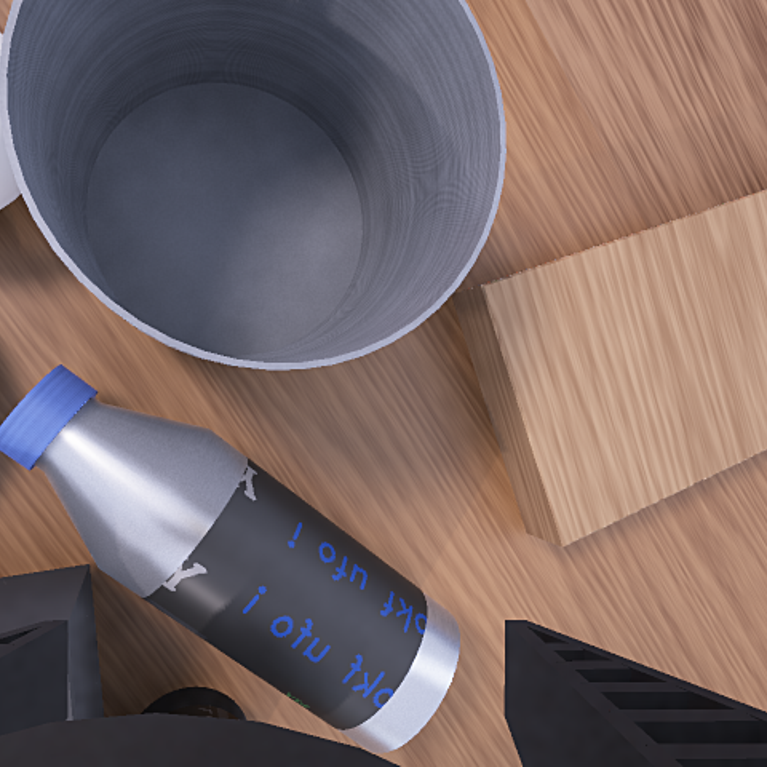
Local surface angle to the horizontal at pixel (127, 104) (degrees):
85
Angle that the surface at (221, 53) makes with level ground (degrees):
86
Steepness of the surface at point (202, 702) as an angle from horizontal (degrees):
89
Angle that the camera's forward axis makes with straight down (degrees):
19
